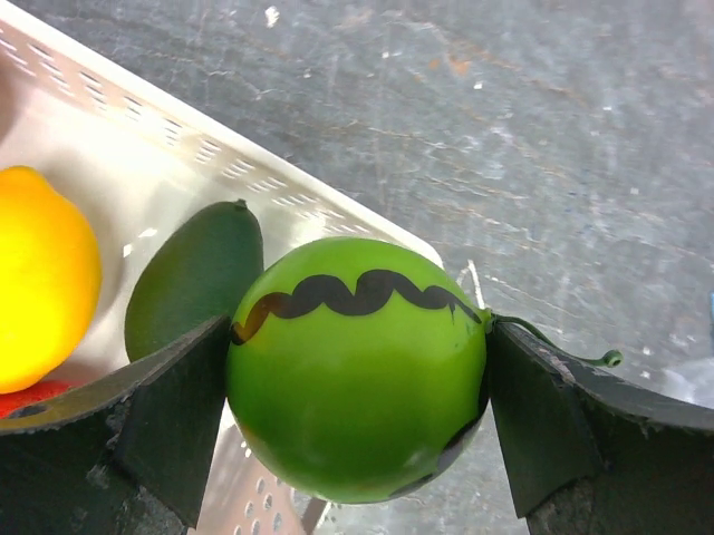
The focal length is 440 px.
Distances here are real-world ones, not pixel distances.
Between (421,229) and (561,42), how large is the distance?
0.184m

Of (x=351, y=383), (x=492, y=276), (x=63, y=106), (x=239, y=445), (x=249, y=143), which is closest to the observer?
(x=351, y=383)

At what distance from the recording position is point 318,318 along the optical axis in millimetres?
109

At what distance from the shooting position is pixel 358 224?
192 mm

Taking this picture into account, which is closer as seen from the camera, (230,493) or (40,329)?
(40,329)

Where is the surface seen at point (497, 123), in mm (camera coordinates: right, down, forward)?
(95, -102, 309)

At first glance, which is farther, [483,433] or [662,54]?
[662,54]

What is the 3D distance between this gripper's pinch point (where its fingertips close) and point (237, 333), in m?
0.044

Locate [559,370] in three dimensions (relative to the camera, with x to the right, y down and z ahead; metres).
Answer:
(0.042, 0.022, 0.093)

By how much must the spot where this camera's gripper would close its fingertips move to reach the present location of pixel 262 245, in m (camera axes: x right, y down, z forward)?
(-0.055, -0.031, 0.100)

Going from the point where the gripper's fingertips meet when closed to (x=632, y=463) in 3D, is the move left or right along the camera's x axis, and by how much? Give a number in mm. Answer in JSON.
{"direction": "right", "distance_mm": 43}

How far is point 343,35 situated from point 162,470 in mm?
244

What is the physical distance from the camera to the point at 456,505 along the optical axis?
0.341 m

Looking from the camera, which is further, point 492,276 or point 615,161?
point 615,161

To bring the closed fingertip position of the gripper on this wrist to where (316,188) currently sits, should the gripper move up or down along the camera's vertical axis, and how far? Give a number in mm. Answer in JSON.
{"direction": "up", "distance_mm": 50}

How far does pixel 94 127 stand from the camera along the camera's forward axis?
0.679 ft

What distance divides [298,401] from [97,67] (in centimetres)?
12.3

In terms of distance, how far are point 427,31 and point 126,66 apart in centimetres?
17.9

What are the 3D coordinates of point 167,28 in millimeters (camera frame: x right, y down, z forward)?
(-99, -120, 217)

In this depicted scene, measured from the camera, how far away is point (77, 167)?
206 mm

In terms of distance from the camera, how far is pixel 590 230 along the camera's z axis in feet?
1.194

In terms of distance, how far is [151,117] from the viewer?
0.542 feet

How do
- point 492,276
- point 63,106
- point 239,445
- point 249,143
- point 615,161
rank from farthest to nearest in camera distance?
point 615,161 → point 492,276 → point 239,445 → point 63,106 → point 249,143

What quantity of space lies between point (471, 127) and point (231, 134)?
0.194 metres

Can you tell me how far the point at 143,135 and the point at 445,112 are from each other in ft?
0.609

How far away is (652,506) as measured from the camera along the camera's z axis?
6.4cm

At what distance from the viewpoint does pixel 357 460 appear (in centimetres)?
10.5
